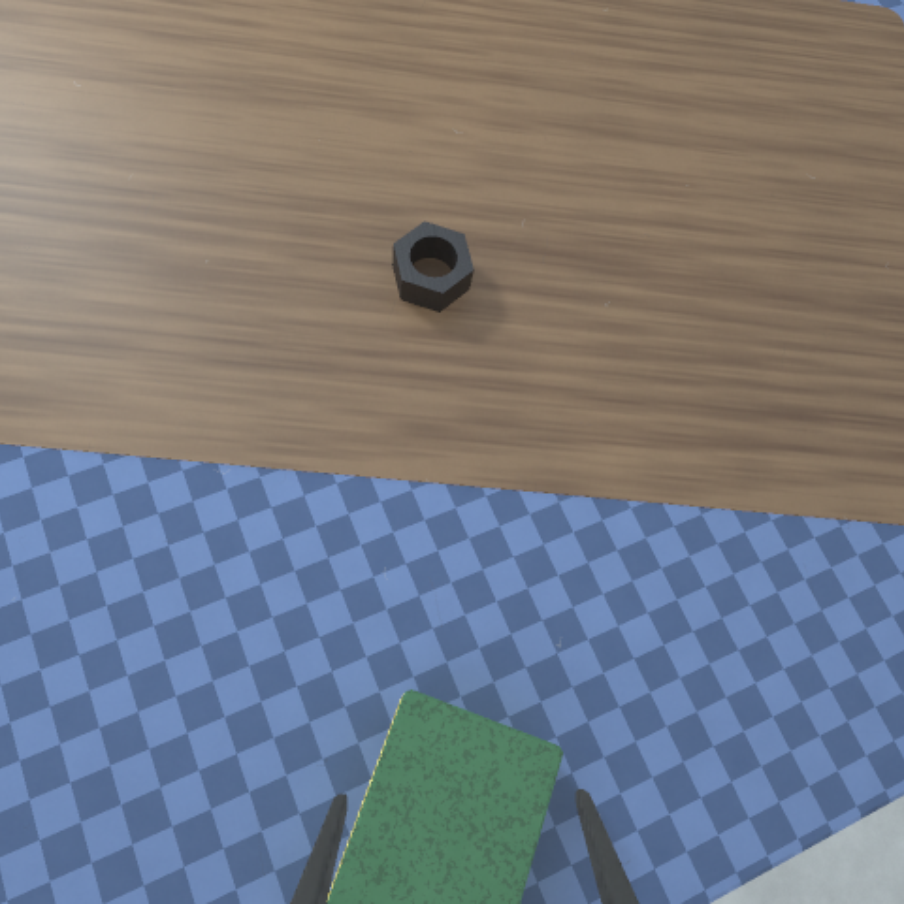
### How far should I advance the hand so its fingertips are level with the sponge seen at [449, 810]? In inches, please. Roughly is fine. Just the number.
4

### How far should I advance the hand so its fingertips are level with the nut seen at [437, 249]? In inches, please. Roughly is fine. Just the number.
9

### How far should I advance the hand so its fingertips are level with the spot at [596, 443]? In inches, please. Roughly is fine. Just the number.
8

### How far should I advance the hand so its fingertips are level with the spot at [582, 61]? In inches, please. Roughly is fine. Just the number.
12

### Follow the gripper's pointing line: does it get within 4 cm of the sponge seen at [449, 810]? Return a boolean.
False

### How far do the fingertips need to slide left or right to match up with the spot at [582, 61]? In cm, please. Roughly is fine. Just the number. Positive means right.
7

